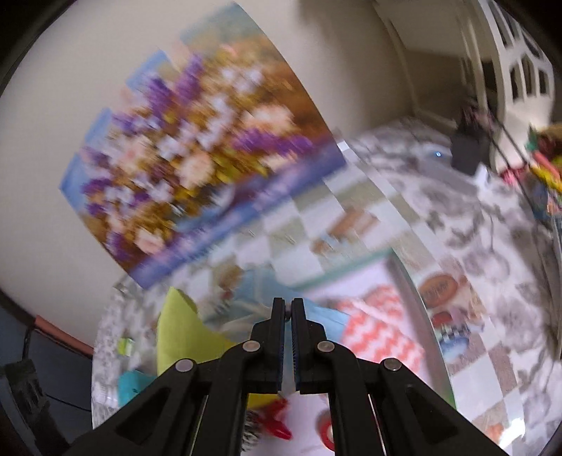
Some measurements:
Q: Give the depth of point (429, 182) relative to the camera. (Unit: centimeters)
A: I'd estimate 26.1cm.
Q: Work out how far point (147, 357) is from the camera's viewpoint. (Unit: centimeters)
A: I'd say 36.0cm.
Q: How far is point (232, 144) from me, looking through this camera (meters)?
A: 0.333m from the camera.
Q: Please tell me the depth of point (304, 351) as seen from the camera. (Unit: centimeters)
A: Its depth is about 7.8cm.
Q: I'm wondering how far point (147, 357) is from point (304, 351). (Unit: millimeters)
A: Roughly 466mm in a straight line.
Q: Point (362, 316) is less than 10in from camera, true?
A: Yes.
